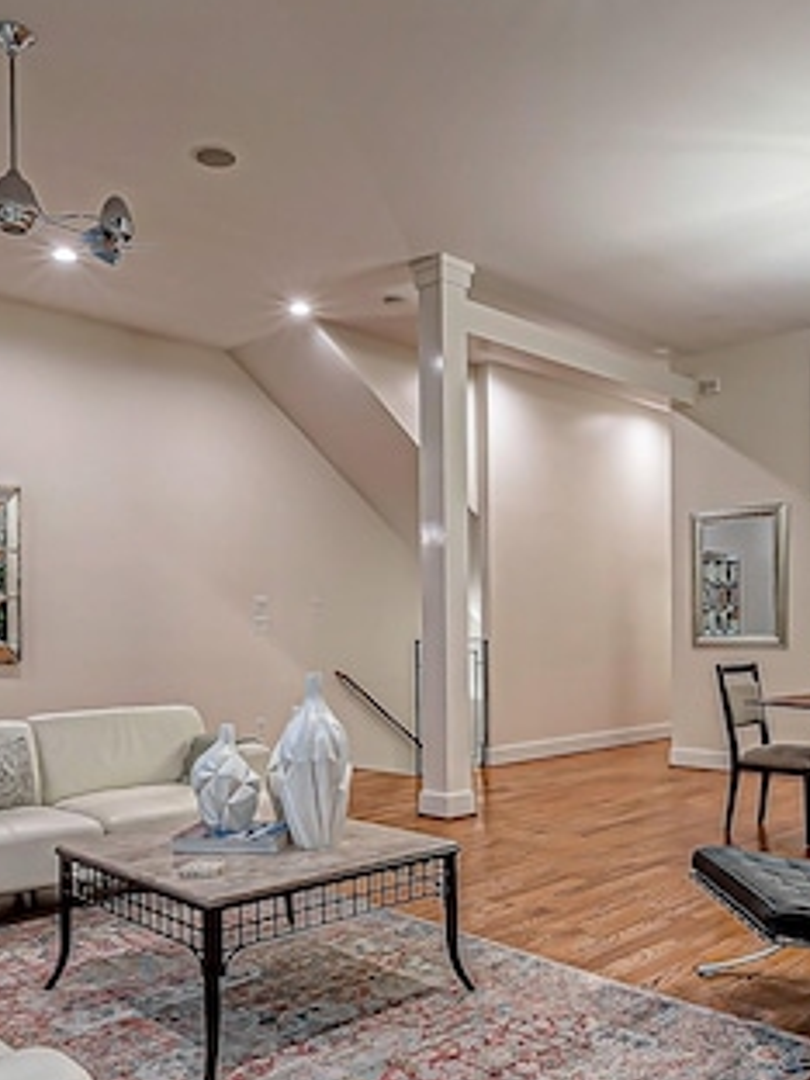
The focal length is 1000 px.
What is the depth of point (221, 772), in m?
3.154
